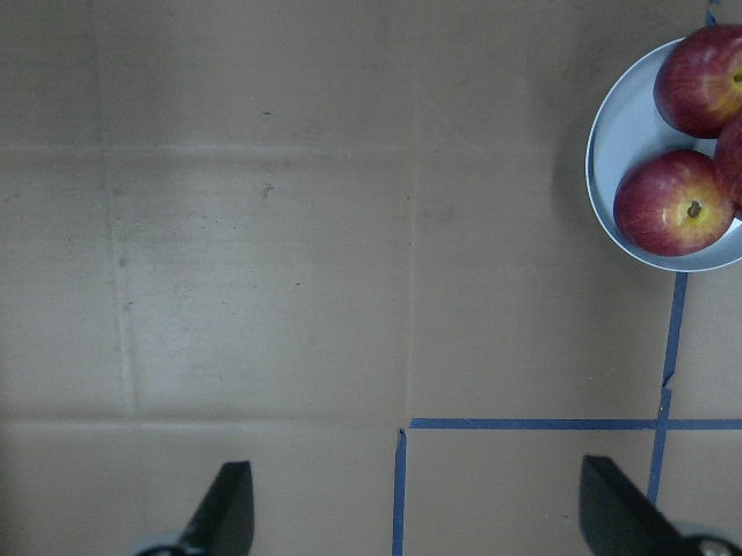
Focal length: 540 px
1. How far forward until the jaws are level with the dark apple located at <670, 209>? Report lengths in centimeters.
22.9 centimeters
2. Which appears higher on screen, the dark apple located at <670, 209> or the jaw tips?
the dark apple located at <670, 209>
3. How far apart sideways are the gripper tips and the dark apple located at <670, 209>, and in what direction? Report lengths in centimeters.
19.9 centimeters right
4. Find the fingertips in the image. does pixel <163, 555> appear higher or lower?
lower
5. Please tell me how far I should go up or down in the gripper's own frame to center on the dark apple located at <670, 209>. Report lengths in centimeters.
8.7 centimeters up
